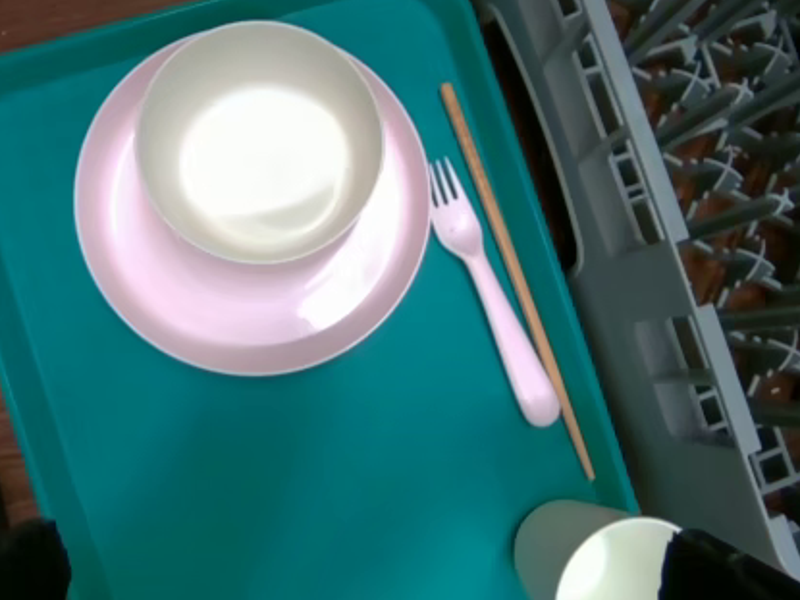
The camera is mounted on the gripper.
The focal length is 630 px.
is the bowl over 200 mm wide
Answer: no
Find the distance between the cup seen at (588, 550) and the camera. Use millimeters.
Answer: 272
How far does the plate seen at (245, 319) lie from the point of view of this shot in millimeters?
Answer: 340
